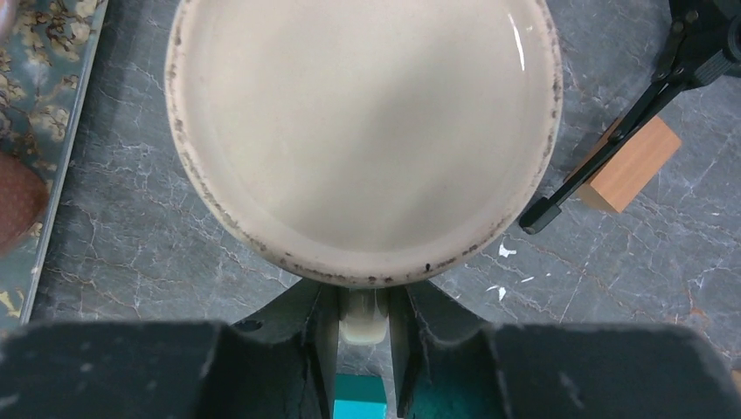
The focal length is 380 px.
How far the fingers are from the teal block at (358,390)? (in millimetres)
Roughly 99 millimetres
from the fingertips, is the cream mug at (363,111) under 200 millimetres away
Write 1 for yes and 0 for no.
1
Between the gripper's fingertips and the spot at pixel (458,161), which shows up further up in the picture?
The spot at pixel (458,161)
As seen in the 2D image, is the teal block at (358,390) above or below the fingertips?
Below
